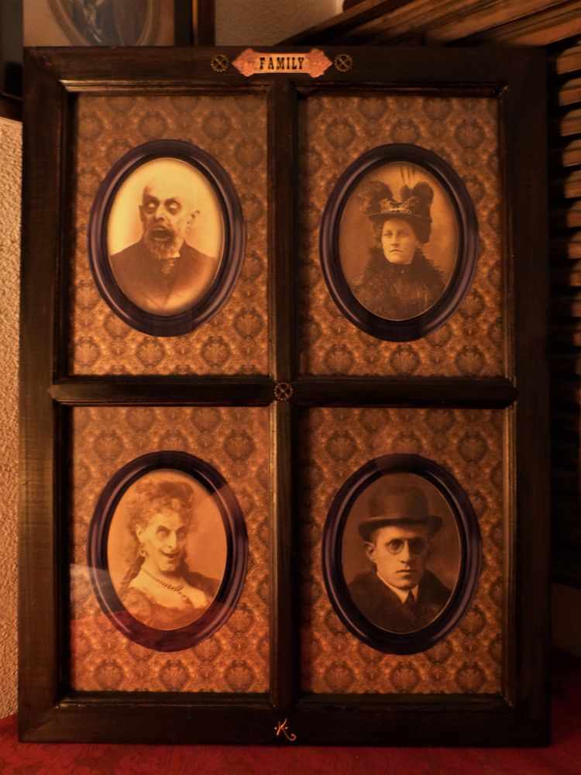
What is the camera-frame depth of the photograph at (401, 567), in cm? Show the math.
Edge pixels: (401, 454), (401, 655)
Actual span across the view ≈ 20.7 cm
Span in the image = 655 − 454 = 201 px
Focal length ≈ 560 px
Depth = focal length × actual span ÷ span in the image = 560 × 20.7 ÷ 201 = 57.7 cm
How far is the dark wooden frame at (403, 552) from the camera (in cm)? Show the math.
Edge pixels: (400, 453), (400, 654)
Actual span across the view ≈ 20.7 cm
Span in the image = 654 − 453 = 201 px
Depth = focal length × actual span ÷ span in the image = 560 × 20.7 ÷ 201 = 57.7 cm
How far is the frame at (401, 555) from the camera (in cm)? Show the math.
Edge pixels: (401, 454), (401, 654)
Actual span across the view ≈ 20.6 cm
Span in the image = 654 − 454 = 200 px
Depth = focal length × actual span ÷ span in the image = 560 × 20.6 ÷ 200 = 57.7 cm
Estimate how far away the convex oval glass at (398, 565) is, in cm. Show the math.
Edge pixels: (401, 454), (401, 654)
Actual span across the view ≈ 20.6 cm
Span in the image = 654 − 454 = 200 px
Depth = focal length × actual span ÷ span in the image = 560 × 20.6 ÷ 200 = 57.7 cm
